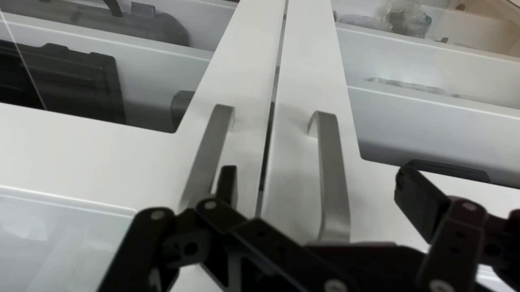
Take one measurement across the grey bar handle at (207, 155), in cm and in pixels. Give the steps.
Actual size ≈ 1.4 cm
Edges: (197, 152), (219, 160)
Apparent size = √((219 − 197)² + (160 − 152)²) = 23 px
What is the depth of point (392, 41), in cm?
55.5
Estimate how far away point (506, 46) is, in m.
0.785
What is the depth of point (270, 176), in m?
0.195
